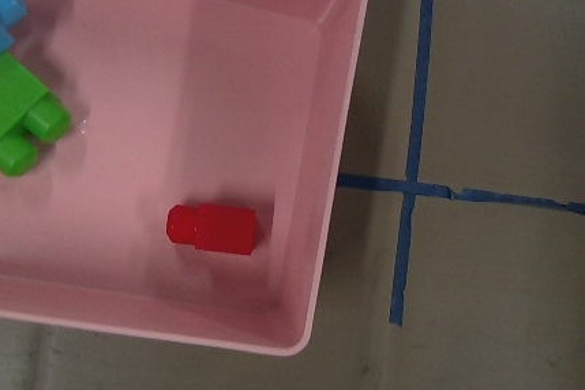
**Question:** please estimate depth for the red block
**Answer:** 433 mm

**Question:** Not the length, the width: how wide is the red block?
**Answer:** 31 mm

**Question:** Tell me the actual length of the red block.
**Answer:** 62 mm

